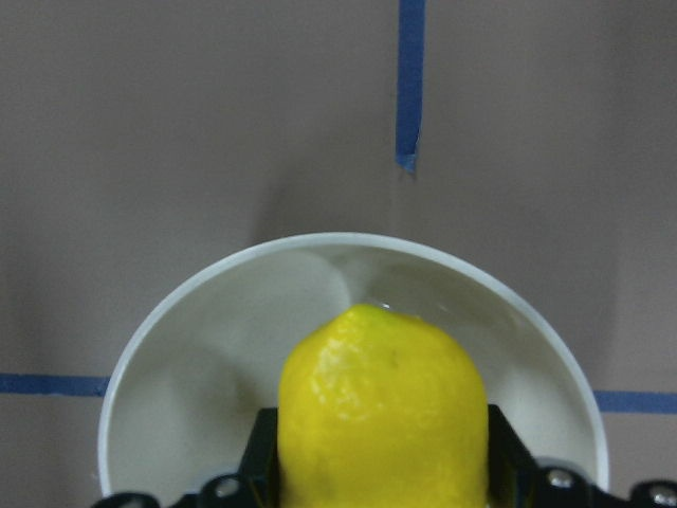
- straight-line distance the lemon seen at (381,406) to point (632,339): 13.8 cm
- range to the lemon seen at (381,406): 12.0 cm
- distance from camera to point (595,380): 20.7 cm
- camera range to point (128,380): 15.5 cm
- point (254,340) z-depth: 19.9 cm
- point (29,66) camera range: 20.2 cm
- distance point (254,340) to point (579,115): 15.4 cm
